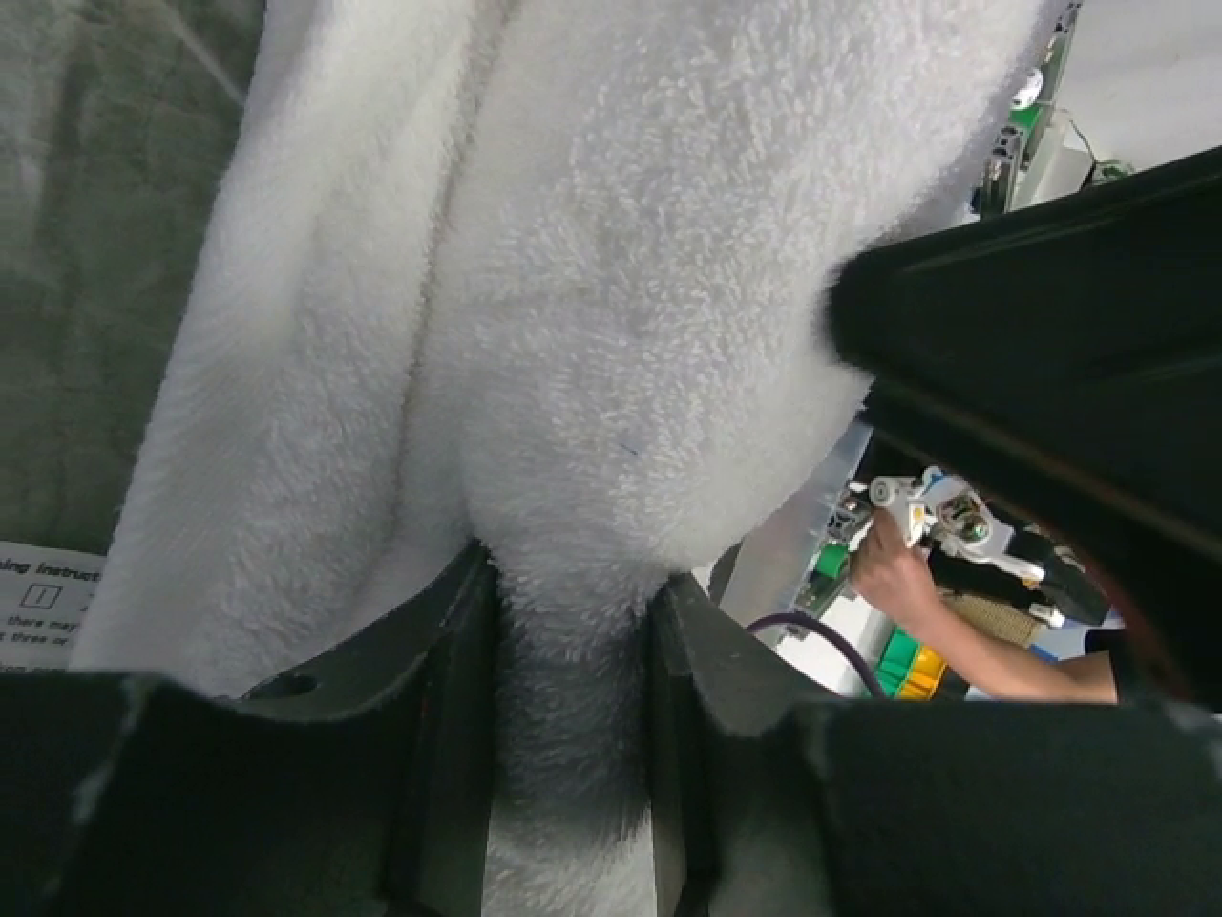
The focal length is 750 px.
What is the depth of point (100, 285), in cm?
9.3
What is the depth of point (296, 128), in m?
0.094
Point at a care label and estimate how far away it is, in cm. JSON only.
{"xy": [48, 583], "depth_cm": 10.2}
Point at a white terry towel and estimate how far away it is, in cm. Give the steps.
Pixel: (631, 386)
Edges: (218, 208), (807, 473)
Size in the image = √((807 - 218)² + (473 - 208)²) = 646 px
True size ≈ 10.0 cm
Depth = focal length × true size / size in the image = 750 × 10.0 / 646 = 11.6 cm
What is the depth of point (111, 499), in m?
0.105
